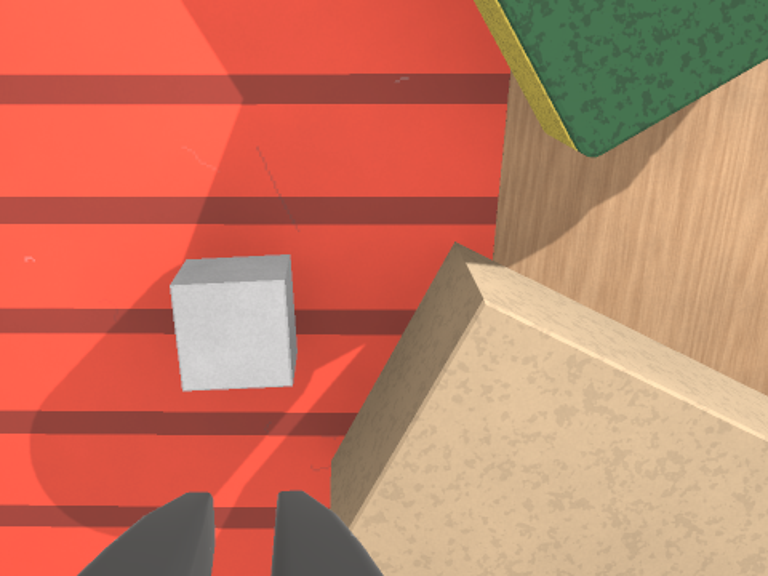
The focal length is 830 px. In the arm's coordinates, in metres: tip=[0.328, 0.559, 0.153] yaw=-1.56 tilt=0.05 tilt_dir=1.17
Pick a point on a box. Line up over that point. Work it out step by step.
Box: at (573, 448)
Where the gripper would land: (285, 314)
Gap right in the picture ~ 0.070 m
Gap up in the picture ~ -0.024 m
Picture right, in the arm's axes = (cos(yaw), sin(yaw)) = (cos(-1.56), sin(-1.56)) = (0.011, -1.000)
Picture up, in the arm's axes = (-sin(yaw), cos(yaw)) = (1.000, 0.011)
Move = gap right * picture right + gap up * picture up = 0.070 * (0.011, -1.000) + (-0.024) * (1.000, 0.011) = (-0.023, -0.070) m
Target = tip + move = (0.328, 0.559) + (-0.023, -0.070) = (0.305, 0.489) m
Length of the move = sqrt((-0.023)**2 + (-0.070)**2) = 0.074 m
Already lined up (within 0.02 m)? 0.074 >= 0.02, so no
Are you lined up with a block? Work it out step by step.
Block: at (236, 322)
Where the gripper would land: (285, 314)
Gap right in the picture ~ -0.012 m
Gap up in the picture ~ -0.003 m
Picture right, in the arm's axes = (cos(yaw), sin(yaw)) = (cos(-1.56), sin(-1.56)) = (0.011, -1.000)
Picture up, in the arm's axes = (-sin(yaw), cos(yaw)) = (1.000, 0.011)
Move = gap right * picture right + gap up * picture up = -0.012 * (0.011, -1.000) + (-0.003) * (1.000, 0.011) = (-0.003, 0.012) m
Target = tip + move = (0.328, 0.559) + (-0.003, 0.012) = (0.325, 0.571) m
Length of the move = sqrt((-0.003)**2 + 0.012**2) = 0.012 m
Lined up (within 0.02 m)? 0.012 < 0.02, so yes
